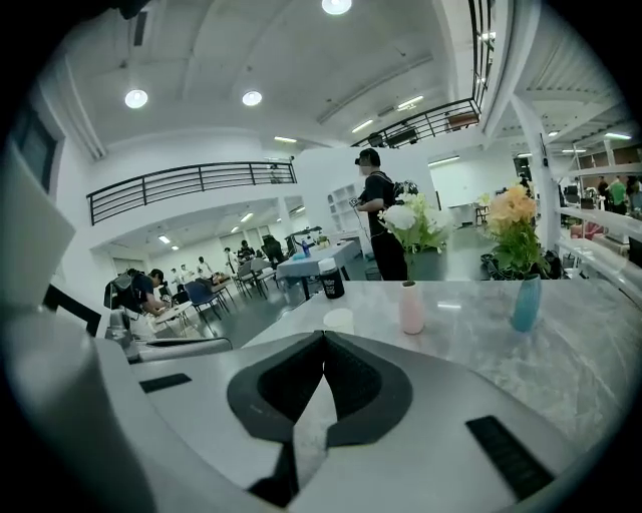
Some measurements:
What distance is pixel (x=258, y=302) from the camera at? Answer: 2.76 m.
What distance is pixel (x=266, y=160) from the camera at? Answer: 4.32 m.
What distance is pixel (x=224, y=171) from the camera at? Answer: 3.44 m.
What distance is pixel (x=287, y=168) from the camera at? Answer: 4.72 m.
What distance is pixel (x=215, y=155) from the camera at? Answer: 3.23 m.
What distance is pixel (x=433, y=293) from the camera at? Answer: 0.43 m.
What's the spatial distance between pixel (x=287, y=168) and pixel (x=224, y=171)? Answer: 2.10 m.
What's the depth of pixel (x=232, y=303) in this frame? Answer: 3.06 m.
